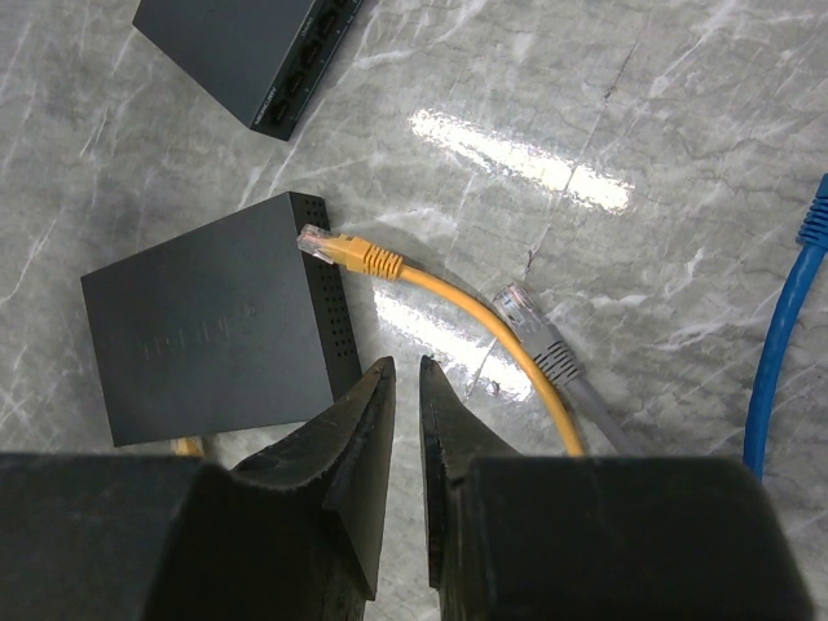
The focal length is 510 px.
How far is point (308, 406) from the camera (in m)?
0.22
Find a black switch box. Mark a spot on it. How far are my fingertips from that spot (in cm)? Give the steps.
Where the fingertips would meet: at (405, 371), depth: about 14.9 cm
Black switch box: at (220, 324), depth: about 24.0 cm
Forward = object depth - fingertip depth = 24.0 - 14.9 = 9.1 cm
Right of the fingertips: about -9.0 cm
Down from the fingertips: about -1.1 cm
Distance = sqrt(forward^2 + right^2 + down^2) = sqrt(9.1^2 + (-9.0)^2 + (-1.1)^2) = 12.8 cm
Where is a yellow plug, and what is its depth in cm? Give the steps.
Position in the image: (355, 252)
Edge pixels: (301, 236), (400, 269)
Size in pixels = sqrt((400 - 301)^2 + (269 - 236)^2) = 104 px
Real size: about 4.3 cm
Distance = focal length * real size / size in pixels = 510 * 4.3 / 104 = 21.1 cm
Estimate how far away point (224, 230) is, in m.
0.23
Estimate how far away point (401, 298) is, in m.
0.23
